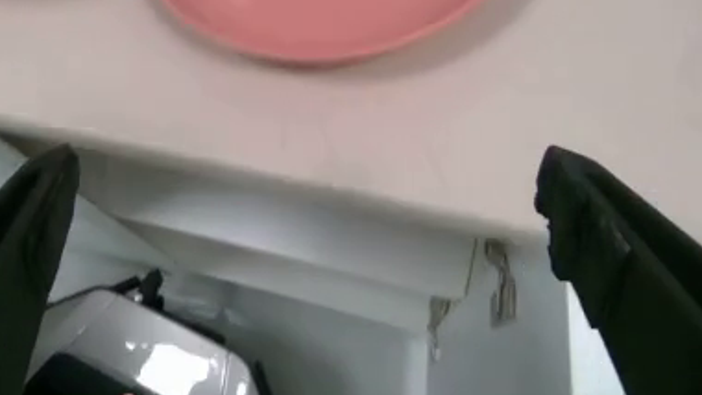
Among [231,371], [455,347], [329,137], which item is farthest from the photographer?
[231,371]

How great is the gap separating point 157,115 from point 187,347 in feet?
2.51

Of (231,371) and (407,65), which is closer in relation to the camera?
(407,65)

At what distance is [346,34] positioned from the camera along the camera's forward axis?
0.830 ft

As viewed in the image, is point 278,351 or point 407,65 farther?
point 278,351

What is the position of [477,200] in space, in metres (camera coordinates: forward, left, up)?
(0.226, -0.044, -0.001)

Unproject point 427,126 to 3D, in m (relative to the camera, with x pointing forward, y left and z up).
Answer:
(0.236, -0.028, 0.027)

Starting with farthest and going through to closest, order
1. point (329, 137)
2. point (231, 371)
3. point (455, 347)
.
point (231, 371)
point (455, 347)
point (329, 137)

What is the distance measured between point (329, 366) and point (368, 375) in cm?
6.0

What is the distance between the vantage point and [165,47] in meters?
0.26

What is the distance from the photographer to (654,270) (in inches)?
3.64

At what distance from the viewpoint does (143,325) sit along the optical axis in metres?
0.95

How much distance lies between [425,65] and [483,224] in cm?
6.7

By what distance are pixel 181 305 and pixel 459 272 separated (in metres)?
0.57

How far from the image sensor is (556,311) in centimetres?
24.9

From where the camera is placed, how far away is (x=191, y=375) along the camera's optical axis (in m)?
0.92

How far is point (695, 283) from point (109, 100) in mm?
224

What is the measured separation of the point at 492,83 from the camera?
0.790 ft

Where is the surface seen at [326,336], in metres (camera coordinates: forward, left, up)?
(0.957, 0.044, -0.219)

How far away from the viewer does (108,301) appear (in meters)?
0.96

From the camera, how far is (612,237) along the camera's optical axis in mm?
102

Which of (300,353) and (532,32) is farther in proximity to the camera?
(300,353)
